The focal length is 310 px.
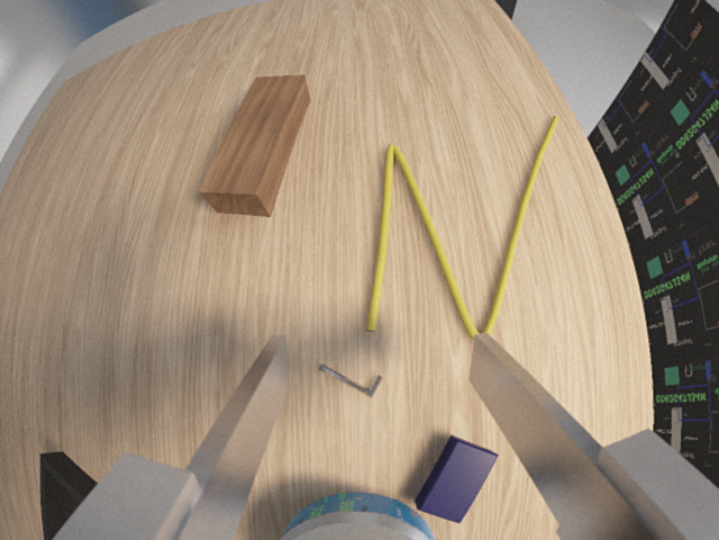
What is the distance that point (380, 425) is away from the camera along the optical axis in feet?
0.499

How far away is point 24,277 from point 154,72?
28.7cm

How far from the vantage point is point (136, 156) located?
22.7 centimetres

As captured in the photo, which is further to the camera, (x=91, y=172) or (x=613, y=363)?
(x=91, y=172)

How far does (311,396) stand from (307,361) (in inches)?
0.77

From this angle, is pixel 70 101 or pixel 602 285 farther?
pixel 70 101

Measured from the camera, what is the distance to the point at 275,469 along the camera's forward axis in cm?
14.5

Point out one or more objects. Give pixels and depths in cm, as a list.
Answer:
- block (455,479): 12.7 cm
- hex key (353,383): 15.7 cm

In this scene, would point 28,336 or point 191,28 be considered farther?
point 191,28

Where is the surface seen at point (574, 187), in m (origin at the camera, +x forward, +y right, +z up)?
(0.195, 0.165, 0.063)

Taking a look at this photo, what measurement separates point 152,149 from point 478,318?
29.8 centimetres

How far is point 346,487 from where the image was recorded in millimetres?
141

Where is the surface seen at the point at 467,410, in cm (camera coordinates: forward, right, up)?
(15.2, 5.9, -7.6)

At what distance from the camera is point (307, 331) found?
0.171 m

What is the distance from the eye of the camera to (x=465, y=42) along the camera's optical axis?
259 millimetres

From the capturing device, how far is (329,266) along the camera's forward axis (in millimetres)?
183

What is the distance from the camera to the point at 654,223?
15.94 inches

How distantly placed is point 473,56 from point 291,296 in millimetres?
284
